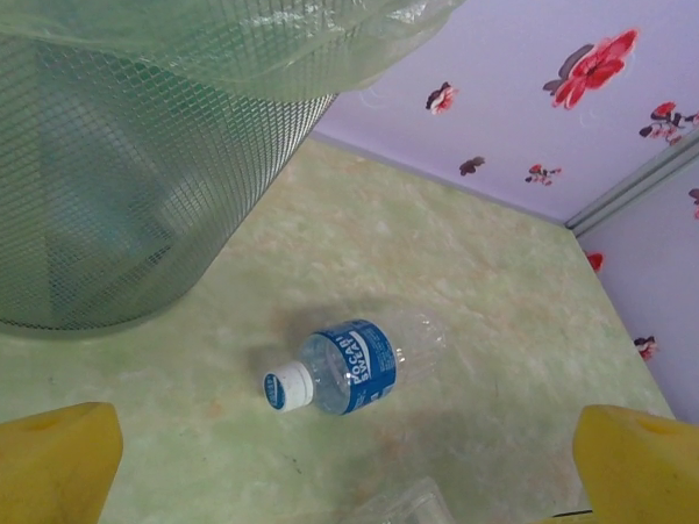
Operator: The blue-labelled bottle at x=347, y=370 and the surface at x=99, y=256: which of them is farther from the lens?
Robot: blue-labelled bottle at x=347, y=370
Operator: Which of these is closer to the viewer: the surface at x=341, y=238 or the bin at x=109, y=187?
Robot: bin at x=109, y=187
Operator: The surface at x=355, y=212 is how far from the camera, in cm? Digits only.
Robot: 51.7
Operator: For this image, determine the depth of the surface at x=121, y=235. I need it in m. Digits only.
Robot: 0.209
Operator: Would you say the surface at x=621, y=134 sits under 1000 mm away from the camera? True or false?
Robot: true
